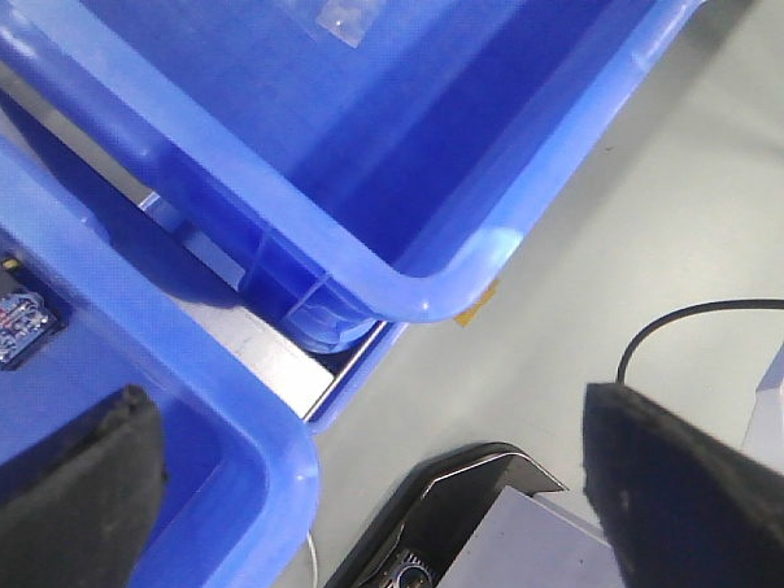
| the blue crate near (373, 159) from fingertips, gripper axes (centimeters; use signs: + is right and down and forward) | (0.7, -0.8, 29.3) |
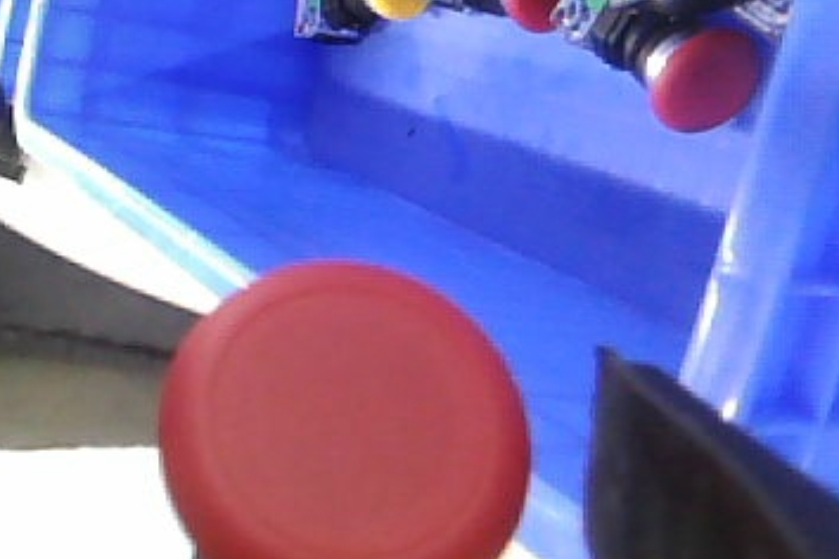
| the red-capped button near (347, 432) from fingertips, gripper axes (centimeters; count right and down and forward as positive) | (0.6, -1.1, -1.1) |
